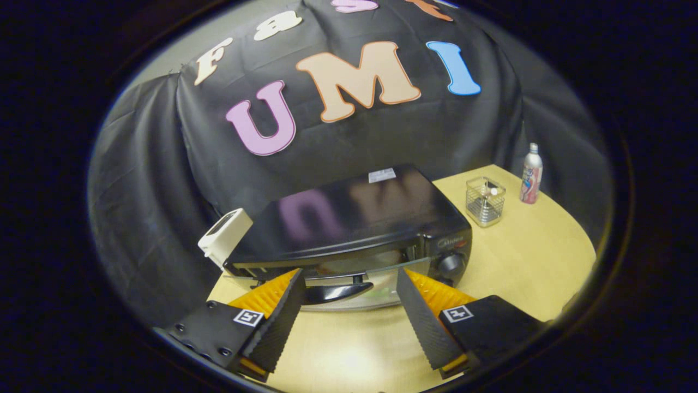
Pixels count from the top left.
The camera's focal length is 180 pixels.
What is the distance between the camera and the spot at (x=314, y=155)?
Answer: About 602 millimetres.
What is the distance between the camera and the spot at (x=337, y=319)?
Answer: About 265 millimetres.
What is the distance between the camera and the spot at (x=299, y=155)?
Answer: About 606 millimetres.
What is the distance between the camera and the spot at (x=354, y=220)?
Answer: About 216 millimetres.
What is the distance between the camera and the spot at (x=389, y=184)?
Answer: About 276 millimetres.
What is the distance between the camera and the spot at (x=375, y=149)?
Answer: About 581 millimetres.
